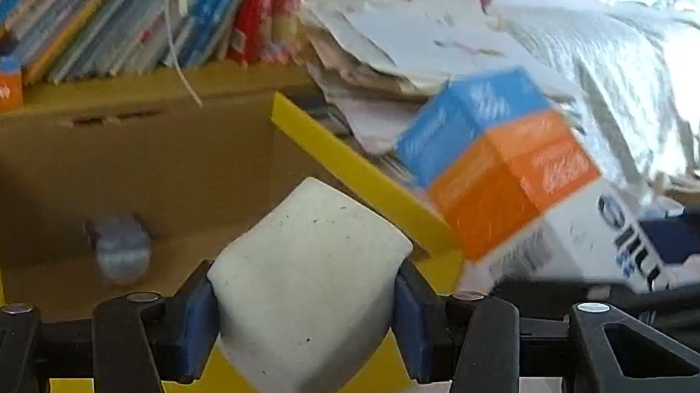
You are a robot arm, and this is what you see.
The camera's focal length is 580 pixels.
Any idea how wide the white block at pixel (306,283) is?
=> 5.2 centimeters.
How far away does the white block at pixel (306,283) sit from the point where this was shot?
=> 13.1 centimeters.
